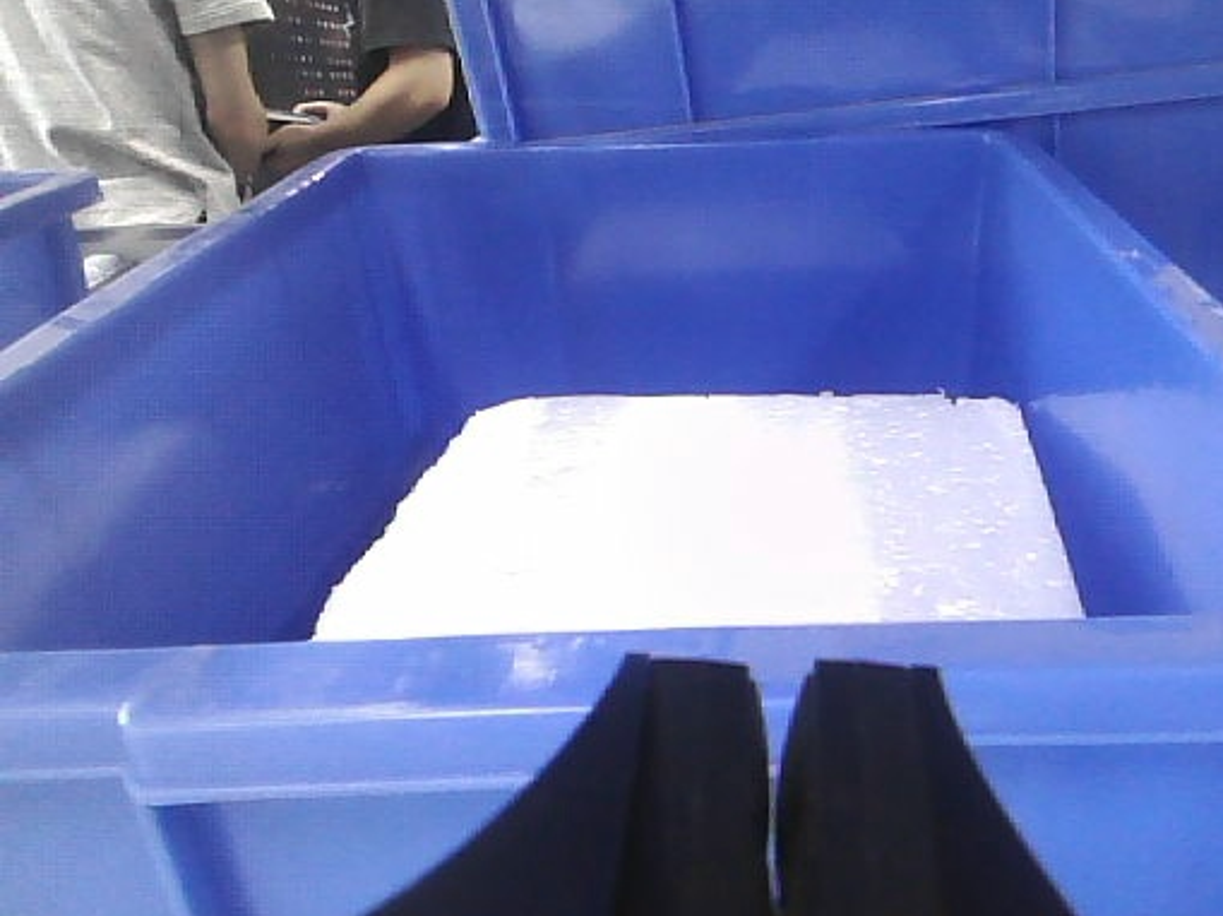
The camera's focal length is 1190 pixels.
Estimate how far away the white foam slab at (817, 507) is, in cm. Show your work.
True span ≈ 24.3 cm
Edges: (394, 520), (1049, 500)
Apparent span = sqrt((1049 - 394)^2 + (520 - 500)^2) = 655 px
Distance = focal length * true span / apparent span = 1190 * 24.3 / 655 = 44.1 cm
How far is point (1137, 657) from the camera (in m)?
0.197
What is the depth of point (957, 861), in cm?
9.2
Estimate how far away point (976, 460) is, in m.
0.475
